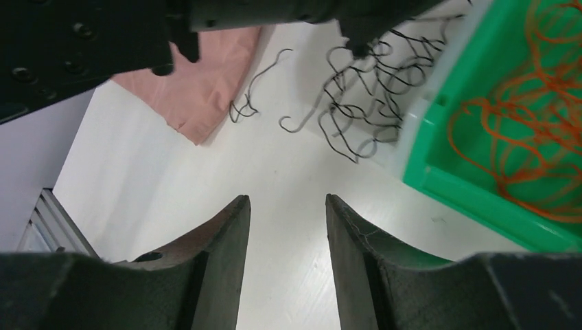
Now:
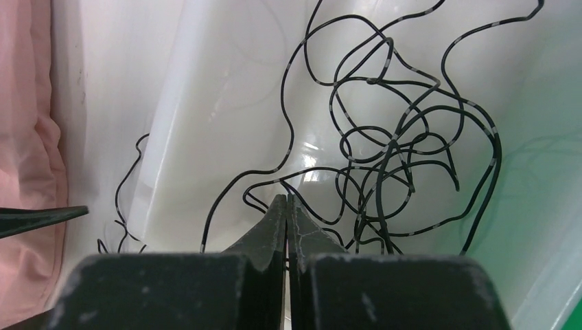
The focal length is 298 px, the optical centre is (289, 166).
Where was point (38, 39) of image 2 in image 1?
out of view
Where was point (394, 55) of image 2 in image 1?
out of view
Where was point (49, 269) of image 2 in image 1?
[226, 105]
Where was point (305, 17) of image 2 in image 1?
out of view
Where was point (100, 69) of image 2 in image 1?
out of view
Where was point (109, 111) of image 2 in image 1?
hidden
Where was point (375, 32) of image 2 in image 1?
out of view
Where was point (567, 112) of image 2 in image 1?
out of view
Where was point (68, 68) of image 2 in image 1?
out of view
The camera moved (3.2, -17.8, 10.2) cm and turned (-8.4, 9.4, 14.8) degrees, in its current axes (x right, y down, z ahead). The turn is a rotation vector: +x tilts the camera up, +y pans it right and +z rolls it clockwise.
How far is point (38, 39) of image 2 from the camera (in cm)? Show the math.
Match in image 1: out of view, so can't triangulate
Depth: about 20.0 cm
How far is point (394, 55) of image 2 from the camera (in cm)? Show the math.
Match in image 1: out of view, so can't triangulate
Depth: about 14.2 cm
